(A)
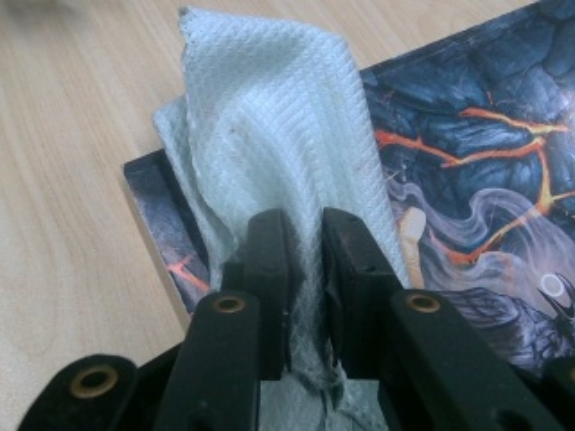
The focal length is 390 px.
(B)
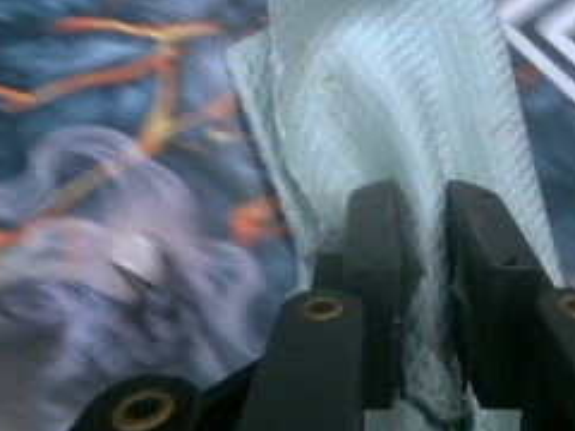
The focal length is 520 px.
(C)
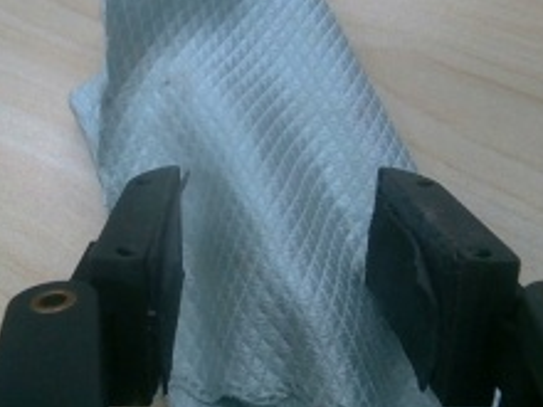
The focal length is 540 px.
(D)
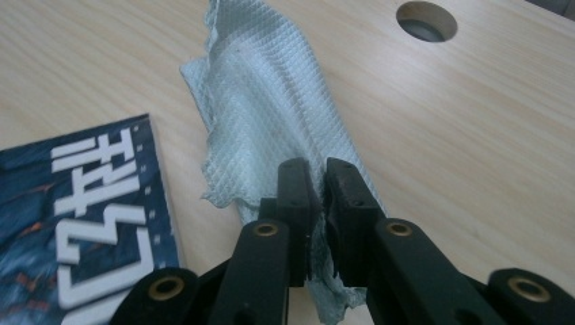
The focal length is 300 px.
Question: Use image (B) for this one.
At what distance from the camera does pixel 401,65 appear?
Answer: 9.6 centimeters, roughly.

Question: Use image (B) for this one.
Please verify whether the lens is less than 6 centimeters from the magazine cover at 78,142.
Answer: no

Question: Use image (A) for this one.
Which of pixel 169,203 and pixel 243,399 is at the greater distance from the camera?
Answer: Pixel 169,203 is more distant.

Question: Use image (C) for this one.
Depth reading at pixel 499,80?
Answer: Pixel 499,80 sits about 14.4 centimeters away.

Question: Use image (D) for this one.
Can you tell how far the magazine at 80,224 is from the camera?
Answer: Estimated at 14.1 centimeters.

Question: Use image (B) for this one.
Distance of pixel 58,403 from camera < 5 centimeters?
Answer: no

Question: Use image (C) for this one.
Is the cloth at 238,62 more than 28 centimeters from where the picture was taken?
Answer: no

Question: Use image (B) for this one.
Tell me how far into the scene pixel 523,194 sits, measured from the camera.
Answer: Estimated at 9.5 centimeters.

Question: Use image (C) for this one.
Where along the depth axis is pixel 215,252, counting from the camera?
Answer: The depth is 10.1 centimeters.

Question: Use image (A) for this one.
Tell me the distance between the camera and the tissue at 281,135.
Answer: It's roughly 9.6 centimeters from the lens.

